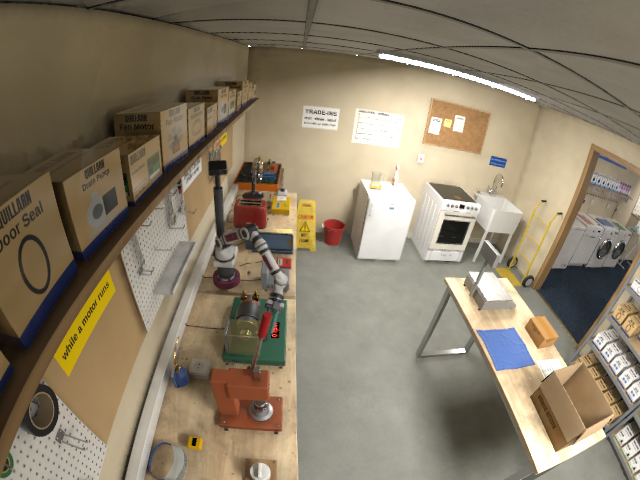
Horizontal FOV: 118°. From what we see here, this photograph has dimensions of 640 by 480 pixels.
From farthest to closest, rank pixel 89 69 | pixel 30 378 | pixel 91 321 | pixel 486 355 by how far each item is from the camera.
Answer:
1. pixel 486 355
2. pixel 91 321
3. pixel 89 69
4. pixel 30 378

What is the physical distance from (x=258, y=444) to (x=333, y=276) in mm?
2490

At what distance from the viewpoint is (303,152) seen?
3.621m

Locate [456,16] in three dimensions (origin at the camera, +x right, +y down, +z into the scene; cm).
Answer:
(33.1, -54.2, 56.3)

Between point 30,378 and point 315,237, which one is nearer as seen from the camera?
point 30,378

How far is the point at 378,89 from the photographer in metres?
3.248

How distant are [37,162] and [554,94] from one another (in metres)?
2.491

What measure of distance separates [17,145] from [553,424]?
2204 millimetres

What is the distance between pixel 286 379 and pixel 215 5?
4.916 feet

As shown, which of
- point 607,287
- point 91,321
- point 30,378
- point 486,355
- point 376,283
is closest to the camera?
point 30,378

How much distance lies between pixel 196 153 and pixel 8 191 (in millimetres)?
783

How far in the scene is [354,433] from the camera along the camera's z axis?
1908 mm

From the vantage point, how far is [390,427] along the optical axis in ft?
6.430

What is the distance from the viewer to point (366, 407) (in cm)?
210.4

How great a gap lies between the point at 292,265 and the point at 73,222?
167.2 cm

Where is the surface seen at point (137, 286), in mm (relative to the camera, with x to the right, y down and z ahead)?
(-678, 173, 1005)

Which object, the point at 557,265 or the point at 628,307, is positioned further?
the point at 557,265

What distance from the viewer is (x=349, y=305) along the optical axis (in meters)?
3.073

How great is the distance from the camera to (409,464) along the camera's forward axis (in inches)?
66.86

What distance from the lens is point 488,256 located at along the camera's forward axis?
177.0 cm

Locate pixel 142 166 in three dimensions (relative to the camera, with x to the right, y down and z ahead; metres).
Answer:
(-0.439, -0.182, 0.664)

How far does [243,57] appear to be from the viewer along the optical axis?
270.7 cm

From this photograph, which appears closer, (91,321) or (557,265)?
(91,321)
